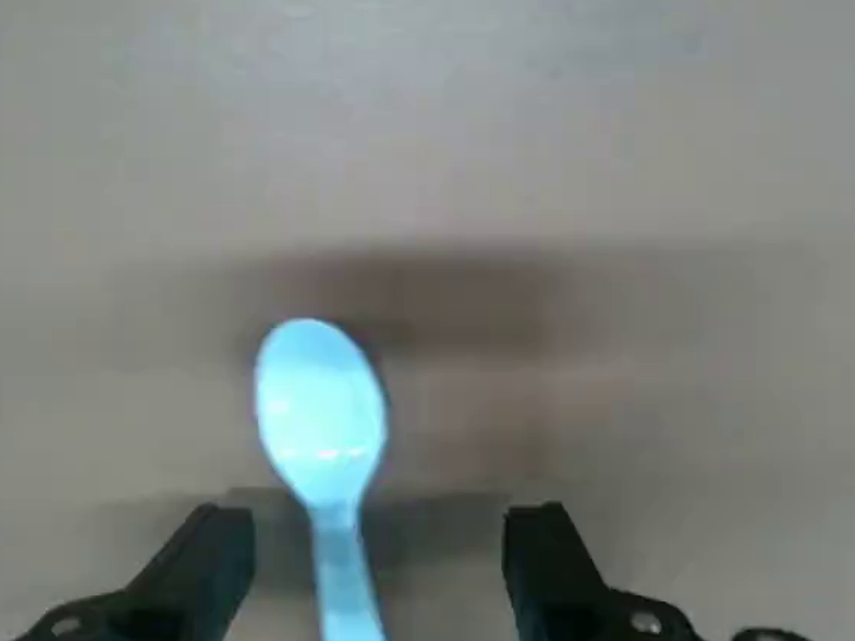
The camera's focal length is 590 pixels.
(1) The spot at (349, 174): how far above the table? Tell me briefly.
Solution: Its height is 0.0 inches.
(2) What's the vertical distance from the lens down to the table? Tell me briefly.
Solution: The camera is at 5.9 inches.
